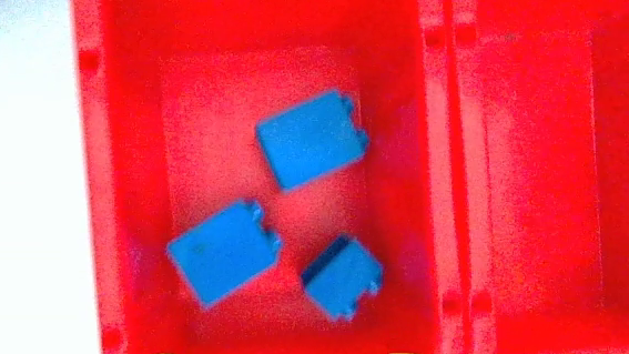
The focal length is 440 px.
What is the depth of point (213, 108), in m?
0.21
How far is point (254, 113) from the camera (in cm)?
21.3
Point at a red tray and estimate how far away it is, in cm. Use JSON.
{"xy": [383, 32], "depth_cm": 17.0}
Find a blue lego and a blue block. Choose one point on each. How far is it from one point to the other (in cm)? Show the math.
Blue lego: at (346, 271), depth ≈ 18.6 cm
Blue block: at (310, 140), depth ≈ 18.4 cm
Difference across the image ≈ 5.7 cm
Depth difference = 18.6 - 18.4 = 0.2 cm
Distance = √(difference across the image² + depth difference²) = √(5.7² + 0.2²) = 5.7 cm
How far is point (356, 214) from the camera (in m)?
0.22
